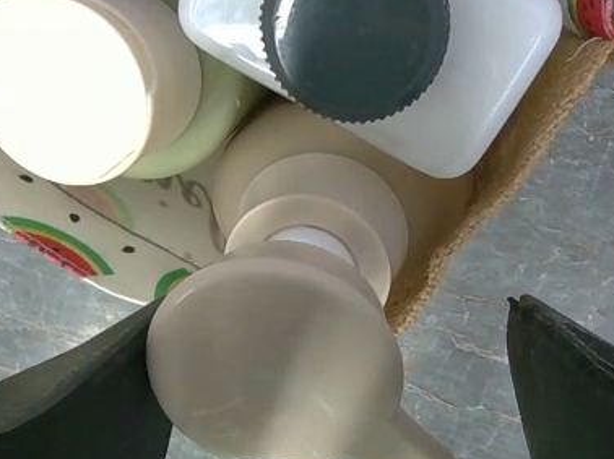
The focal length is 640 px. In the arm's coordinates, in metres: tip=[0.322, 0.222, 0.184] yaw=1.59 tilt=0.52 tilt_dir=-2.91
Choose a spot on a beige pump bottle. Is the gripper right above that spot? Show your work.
Beige pump bottle: at (275, 360)
Spot straight below the gripper: (344, 316)
Gap right in the image ≈ -0.006 m
Gap up in the image ≈ 0.013 m, after correcting for the viewing angle (in raw pixels, the point is below the landing spot)
Image right, in the arm's axes = (cos(yaw), sin(yaw)) = (cos(1.59), sin(1.59)) = (-0.019, 1.000)
Image up, in the arm's axes = (-sin(yaw), cos(yaw)) = (-1.000, -0.019)
Move = gap right × image right + gap up × image up = -0.006 × (-0.019, 1.000) + 0.013 × (-1.000, -0.019) = (-0.013, -0.006) m
New position = tip + move = (0.322, 0.222) + (-0.013, -0.006) = (0.309, 0.216) m
Distance to move = √((-0.013)² + (-0.006)²) = 0.014 m
Lined up (within 0.02 m)? 0.014 < 0.02, so yes
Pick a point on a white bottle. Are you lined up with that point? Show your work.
White bottle: at (346, 0)
Spot straight below the gripper: (344, 316)
Gap right in the image ≈ 0.002 m
Gap up in the image ≈ 0.070 m
Image right, in the arm's axes = (cos(yaw), sin(yaw)) = (cos(1.59), sin(1.59)) = (-0.019, 1.000)
Image up, in the arm's axes = (-sin(yaw), cos(yaw)) = (-1.000, -0.019)
Move = gap right × image right + gap up × image up = 0.002 × (-0.019, 1.000) + 0.070 × (-1.000, -0.019) = (-0.070, 0.001) m
New position = tip + move = (0.322, 0.222) + (-0.070, 0.001) = (0.252, 0.223) m
Distance to move = √((-0.070)² + 0.001²) = 0.070 m
Lined up (within 0.02 m)? 0.070 ≥ 0.02, so no
